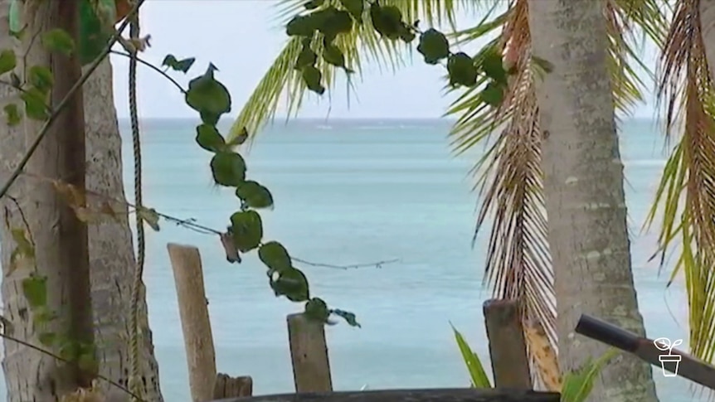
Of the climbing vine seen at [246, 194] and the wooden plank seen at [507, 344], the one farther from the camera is the wooden plank.
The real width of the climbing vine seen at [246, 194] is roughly 0.11 m.
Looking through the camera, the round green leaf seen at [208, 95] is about 2.66 m away.
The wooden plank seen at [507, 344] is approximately 0.10 m in width.
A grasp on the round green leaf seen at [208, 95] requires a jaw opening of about 0.08 m.
